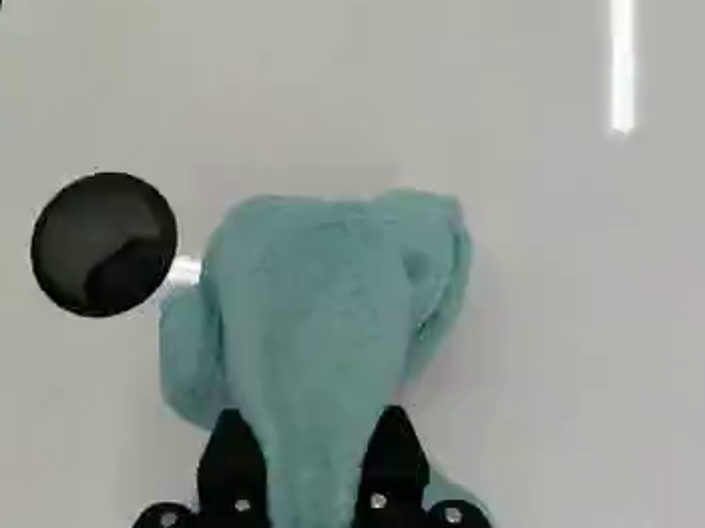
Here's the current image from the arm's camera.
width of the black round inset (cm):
9.0
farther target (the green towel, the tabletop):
tabletop
